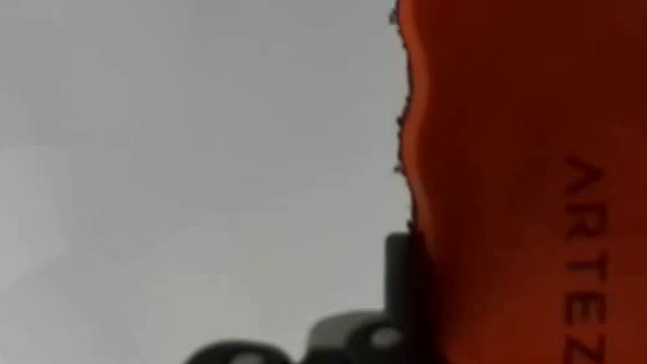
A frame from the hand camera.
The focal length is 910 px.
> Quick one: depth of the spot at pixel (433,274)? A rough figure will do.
15 cm
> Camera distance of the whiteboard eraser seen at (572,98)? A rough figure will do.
15 cm
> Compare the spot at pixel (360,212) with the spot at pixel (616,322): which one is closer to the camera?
The spot at pixel (616,322)
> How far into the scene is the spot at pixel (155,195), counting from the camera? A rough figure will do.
23 cm
